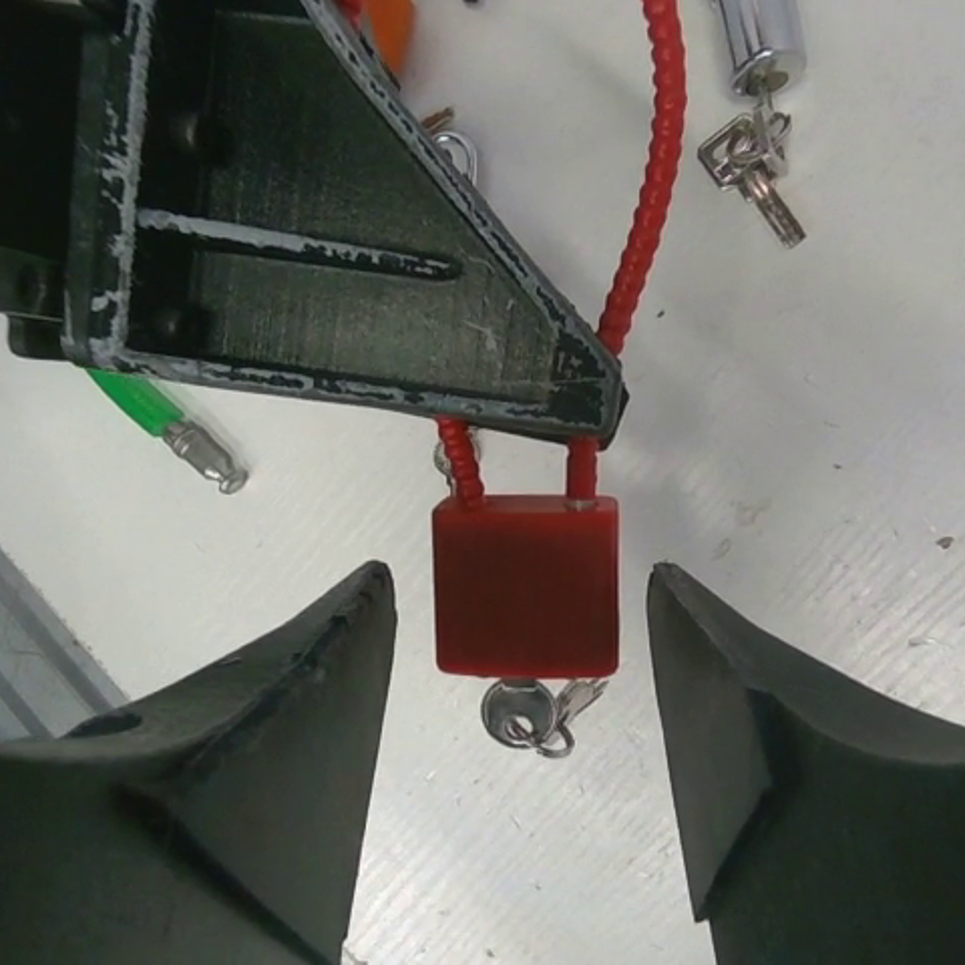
Query: Relative to the gripper in the camera image, which side does the silver cylinder located at column 764, row 35 occupy, left or right?
A) left
B) right
Result: B
Query: From the camera's angle, does the rigid red lock head right if it's pushed at the silver cylinder located at column 764, row 35?
A) no
B) yes
Result: B
Query: Once the picture is rotated 180 degrees, which would have the smaller top-origin y pixel value, the silver cylinder located at column 764, row 35 or the rigid red lock?
A) the silver cylinder
B) the rigid red lock
Result: B
Query: Suppose someone insists the rigid red lock is not farther from the camera than the silver cylinder located at column 764, row 35. Are they right or wrong?
A) wrong
B) right
Result: B
